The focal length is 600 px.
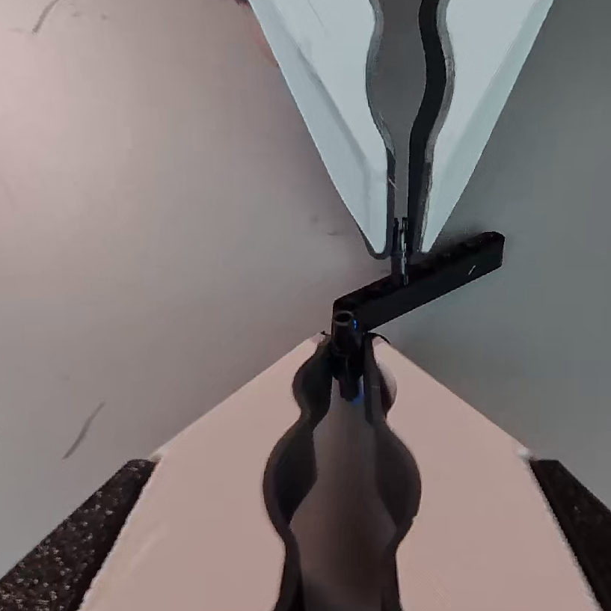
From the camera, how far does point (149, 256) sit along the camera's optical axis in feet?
0.575

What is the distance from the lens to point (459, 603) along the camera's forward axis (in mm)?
67

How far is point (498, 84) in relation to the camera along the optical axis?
131mm

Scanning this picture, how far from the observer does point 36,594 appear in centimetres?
7.2

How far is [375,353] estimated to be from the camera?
127mm

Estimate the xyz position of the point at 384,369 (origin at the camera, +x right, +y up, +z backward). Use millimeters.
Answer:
(17, -14, -120)

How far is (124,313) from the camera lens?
168mm

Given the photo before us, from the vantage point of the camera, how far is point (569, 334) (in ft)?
0.540

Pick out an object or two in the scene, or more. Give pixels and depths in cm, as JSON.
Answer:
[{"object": "grey table", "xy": [25, 195], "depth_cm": 18.3}, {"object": "black angled beam", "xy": [422, 282], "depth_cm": 16.2}]

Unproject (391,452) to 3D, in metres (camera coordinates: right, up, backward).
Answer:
(0.015, -0.026, -0.101)

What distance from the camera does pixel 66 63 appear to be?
0.202 meters
